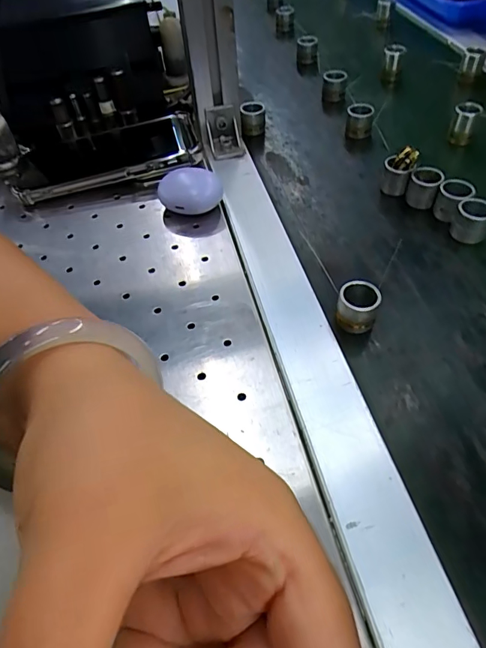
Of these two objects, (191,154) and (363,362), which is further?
(191,154)

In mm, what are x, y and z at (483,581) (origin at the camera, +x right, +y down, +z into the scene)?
(104, 111, 191)

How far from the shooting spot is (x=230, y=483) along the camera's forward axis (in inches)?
4.61

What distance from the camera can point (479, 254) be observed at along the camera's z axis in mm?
326

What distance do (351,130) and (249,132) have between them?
0.097 meters

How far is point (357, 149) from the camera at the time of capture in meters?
0.427

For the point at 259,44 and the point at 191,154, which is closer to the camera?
the point at 191,154

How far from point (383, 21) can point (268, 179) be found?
0.347 m

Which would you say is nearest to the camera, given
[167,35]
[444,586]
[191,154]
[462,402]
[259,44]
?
[444,586]

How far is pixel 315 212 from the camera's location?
0.361 m

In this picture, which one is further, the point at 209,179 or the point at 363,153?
the point at 363,153

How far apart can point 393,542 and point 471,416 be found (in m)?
0.089

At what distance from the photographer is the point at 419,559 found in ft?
0.642

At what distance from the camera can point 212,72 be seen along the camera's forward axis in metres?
0.380

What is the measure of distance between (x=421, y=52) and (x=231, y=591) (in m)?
0.643

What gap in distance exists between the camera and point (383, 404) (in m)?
0.248

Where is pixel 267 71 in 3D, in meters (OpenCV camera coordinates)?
(0.029, -0.291, 0.510)

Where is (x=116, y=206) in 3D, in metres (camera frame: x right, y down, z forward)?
(-0.109, -0.101, 0.379)

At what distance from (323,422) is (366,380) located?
0.039 m

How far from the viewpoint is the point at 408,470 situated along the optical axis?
0.732 feet

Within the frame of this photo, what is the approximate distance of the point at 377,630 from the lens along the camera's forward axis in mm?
181

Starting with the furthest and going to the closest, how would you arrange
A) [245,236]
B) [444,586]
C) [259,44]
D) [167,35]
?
[259,44] > [167,35] > [245,236] > [444,586]

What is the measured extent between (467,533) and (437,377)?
0.293 ft
